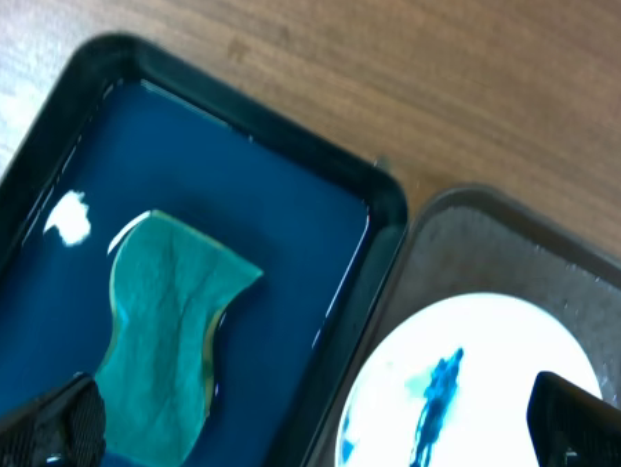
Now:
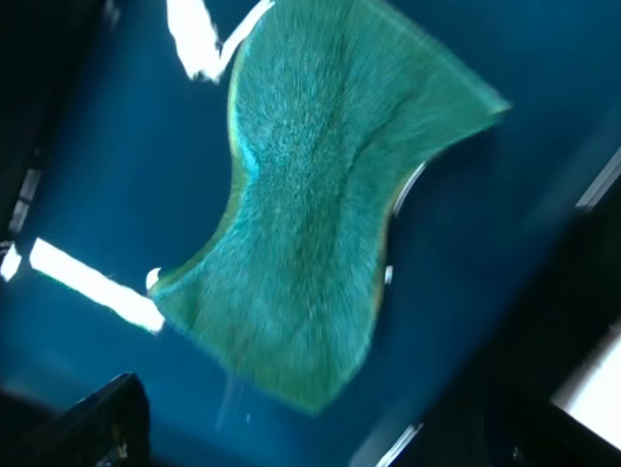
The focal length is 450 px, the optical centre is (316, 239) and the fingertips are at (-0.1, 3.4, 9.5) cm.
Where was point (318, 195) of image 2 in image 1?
[164, 330]
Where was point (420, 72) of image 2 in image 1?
[213, 260]
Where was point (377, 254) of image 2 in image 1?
[201, 362]
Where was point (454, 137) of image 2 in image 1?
[235, 291]
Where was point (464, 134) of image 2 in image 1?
[239, 289]
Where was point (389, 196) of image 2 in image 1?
[204, 326]
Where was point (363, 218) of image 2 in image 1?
[192, 341]
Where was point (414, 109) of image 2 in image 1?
[212, 279]
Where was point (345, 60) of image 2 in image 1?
[173, 258]
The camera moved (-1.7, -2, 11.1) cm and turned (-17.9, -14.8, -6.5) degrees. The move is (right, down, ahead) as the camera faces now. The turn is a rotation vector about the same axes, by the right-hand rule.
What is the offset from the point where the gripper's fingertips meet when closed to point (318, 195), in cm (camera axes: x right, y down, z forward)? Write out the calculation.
Match in image 1: (164, 330)
Lens distortion: small
With the camera's turn undone = (164, 330) rotated by (17.9, 14.8, 6.5) degrees = (286, 176)
Shift in x = 286 - 318 = -32 px
Pixels from centre = 286 - 316 = -30 px
Depth = (focal length · move right - pixels from centre · move ahead) / shift = (450 · (-1.7) - (-30) · 11.1) / (-32) = (-765 - (-333)) / (-32) = -432 / (-32) = 13.5 cm
Right of the camera = (x - centre x) · depth / focal length = (318 - 316) · 13.5 / 450 = 0.1 cm
Down from the camera = (y - centre y) · depth / focal length = (195 - 239) · 13.5 / 450 = -1.3 cm
From the fingertips = (right, down, depth) - fingertips = (0.1, -1.3, 13.5) - (-0.1, 3.4, 9.5) = (0.2, -4.7, 4.0) cm
If I closed now, would that point be between the fingertips? no
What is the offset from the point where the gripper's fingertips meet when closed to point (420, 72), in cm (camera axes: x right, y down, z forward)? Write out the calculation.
Match in image 1: (213, 260)
Lens distortion: small
With the camera's turn undone = (213, 260) rotated by (17.9, 14.8, 6.5) degrees = (337, 112)
Shift in x = 337 - 420 = -83 px
Pixels from centre = 337 - 316 = 21 px
Depth = (focal length · move right - pixels from centre · move ahead) / shift = (450 · (-1.7) - 21 · 11.1) / (-83) = (-765 - 233.1) / (-83) = -998.1 / (-83) = 12.0 cm
Right of the camera = (x - centre x) · depth / focal length = (420 - 316) · 12.0 / 450 = 2.8 cm
Down from the camera = (y - centre y) · depth / focal length = (72 - 239) · 12.0 / 450 = -4.5 cm
From the fingertips = (right, down, depth) - fingertips = (2.8, -4.5, 12.0) - (-0.1, 3.4, 9.5) = (2.9, -7.9, 2.5) cm
If I closed now, would that point be between the fingertips? no
